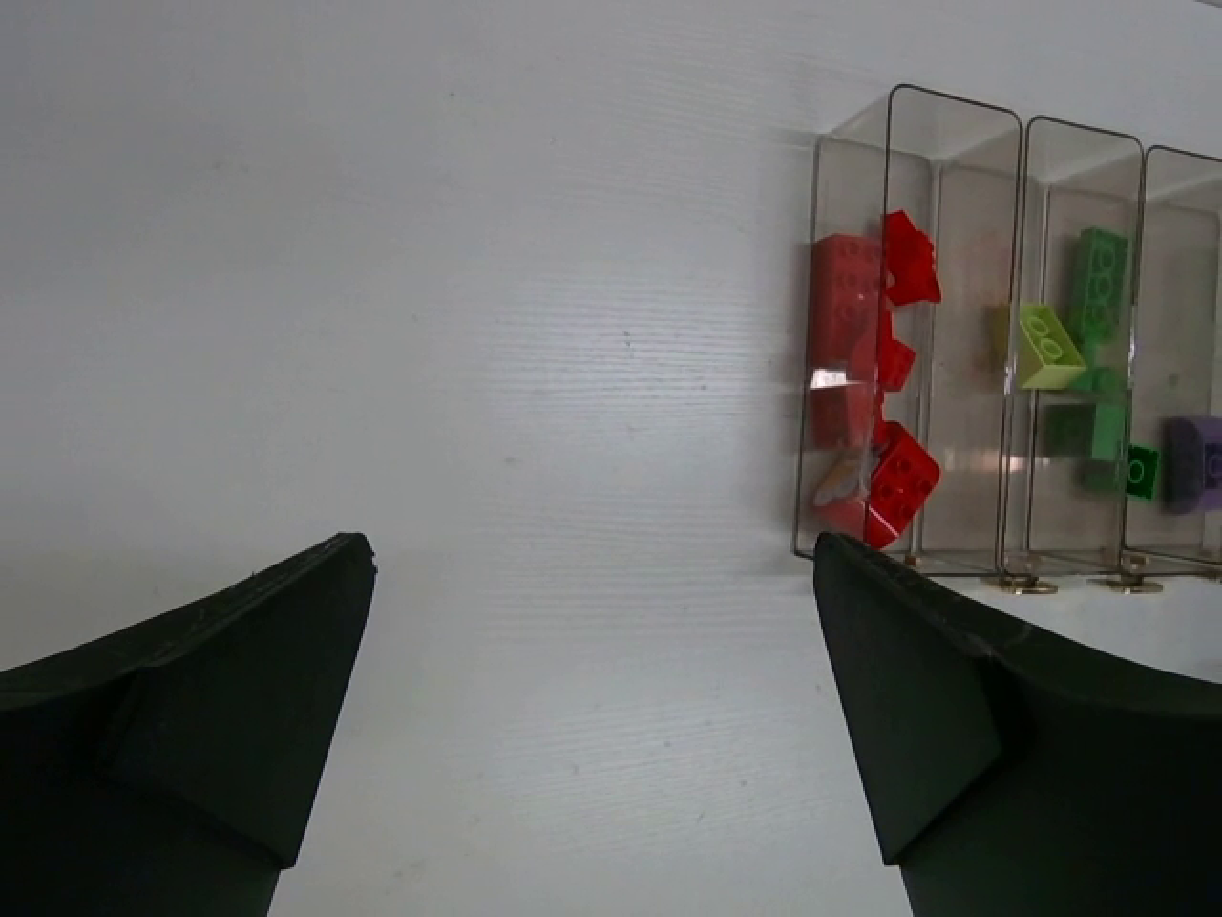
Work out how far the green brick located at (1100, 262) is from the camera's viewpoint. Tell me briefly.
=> 444 millimeters, roughly.
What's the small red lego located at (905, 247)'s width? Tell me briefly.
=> Around 26 millimeters, I'd say.
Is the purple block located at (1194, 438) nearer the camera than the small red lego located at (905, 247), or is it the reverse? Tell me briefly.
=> Should be the small red lego.
